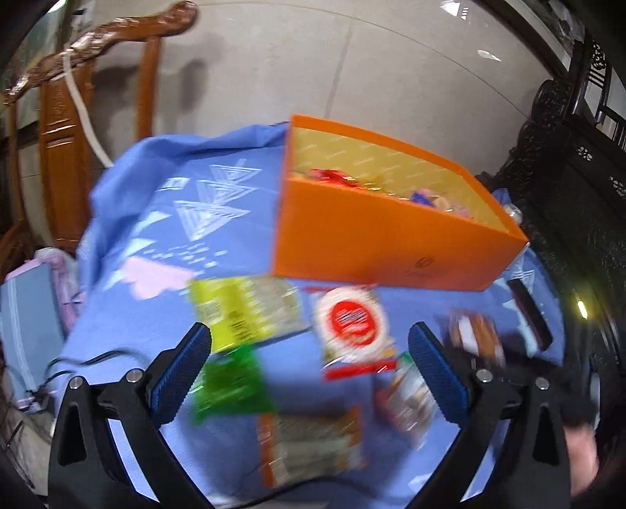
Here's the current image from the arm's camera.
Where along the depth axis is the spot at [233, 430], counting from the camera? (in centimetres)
The spot at [233, 430] sits about 14.3 cm away.
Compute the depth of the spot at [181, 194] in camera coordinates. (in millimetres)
Looks like 316 mm.
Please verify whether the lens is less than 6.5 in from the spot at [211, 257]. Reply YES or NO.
NO
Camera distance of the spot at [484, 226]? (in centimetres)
20.4 cm, roughly.
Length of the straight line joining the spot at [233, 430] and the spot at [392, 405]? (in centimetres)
It comes to 12.6 cm.
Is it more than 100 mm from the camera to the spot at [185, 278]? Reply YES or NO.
YES
